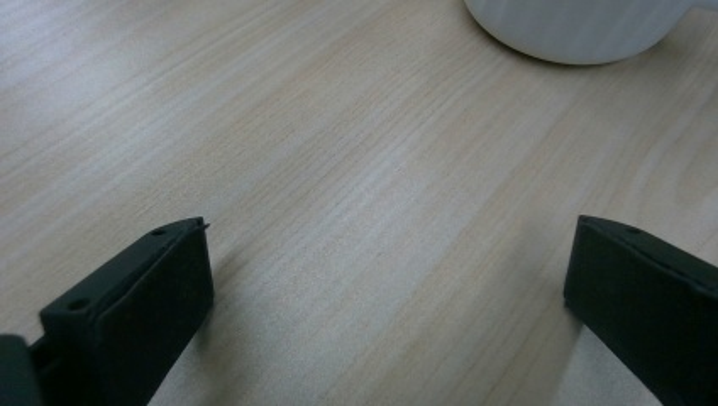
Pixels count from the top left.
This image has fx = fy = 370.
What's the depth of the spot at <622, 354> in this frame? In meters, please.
Estimated at 0.075 m.
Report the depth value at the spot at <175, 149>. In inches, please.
5.1 in.
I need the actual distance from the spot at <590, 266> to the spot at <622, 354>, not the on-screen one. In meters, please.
0.018 m
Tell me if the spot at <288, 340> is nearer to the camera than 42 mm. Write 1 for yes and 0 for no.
0
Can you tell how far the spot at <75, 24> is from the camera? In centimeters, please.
I'd estimate 16.1 cm.
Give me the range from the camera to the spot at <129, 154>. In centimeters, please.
The camera is 12.8 cm from the spot at <129, 154>.
